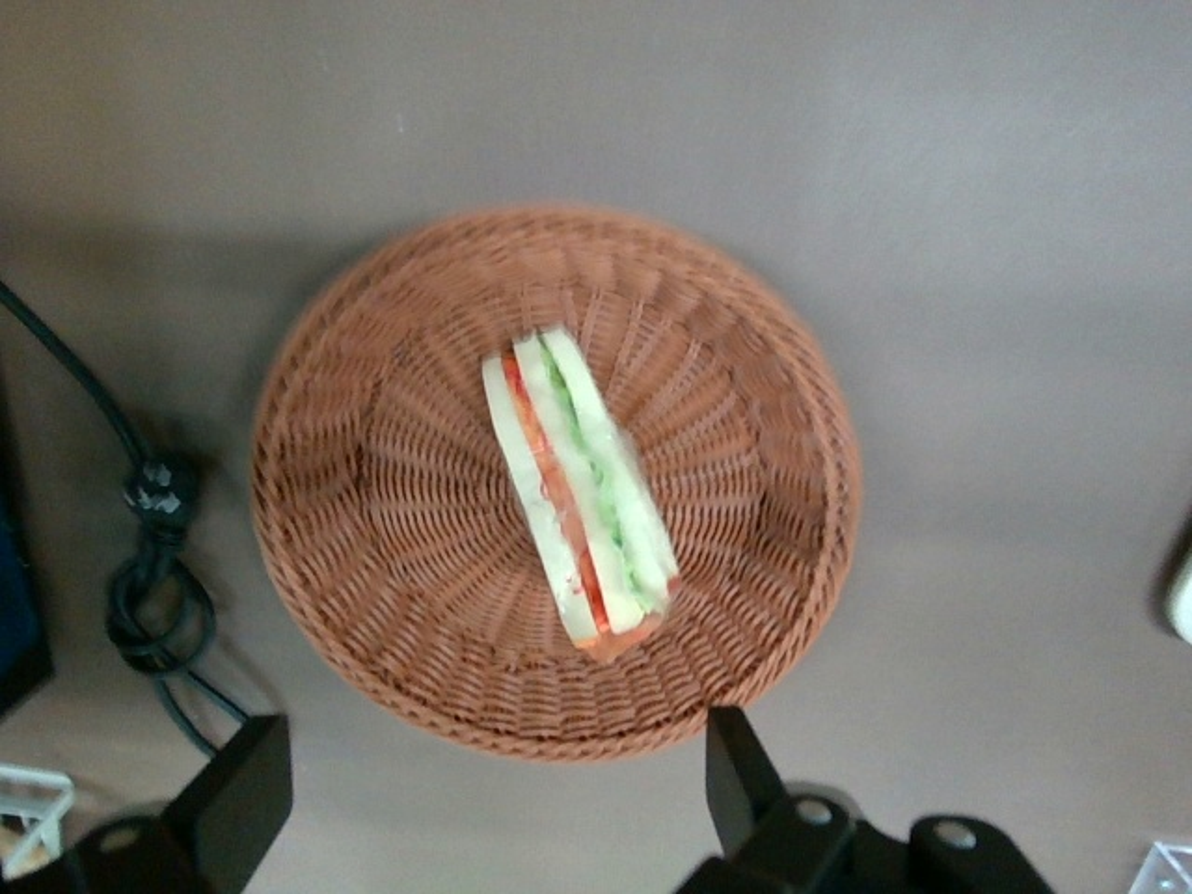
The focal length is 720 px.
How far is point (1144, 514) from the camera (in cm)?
39.9
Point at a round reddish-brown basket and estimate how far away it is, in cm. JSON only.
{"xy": [392, 529], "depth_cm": 39.9}
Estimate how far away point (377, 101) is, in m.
0.34
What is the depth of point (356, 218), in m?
0.35
